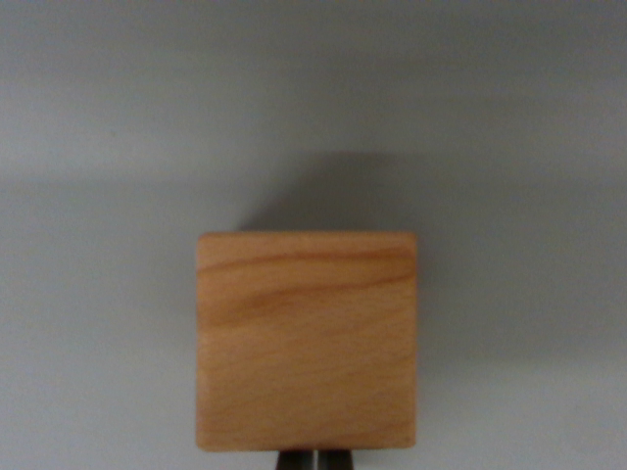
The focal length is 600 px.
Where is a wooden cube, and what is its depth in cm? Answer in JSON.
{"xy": [308, 312], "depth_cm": 11.8}
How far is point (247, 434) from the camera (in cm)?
11.9
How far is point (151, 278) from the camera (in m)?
0.16
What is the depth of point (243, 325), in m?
0.12
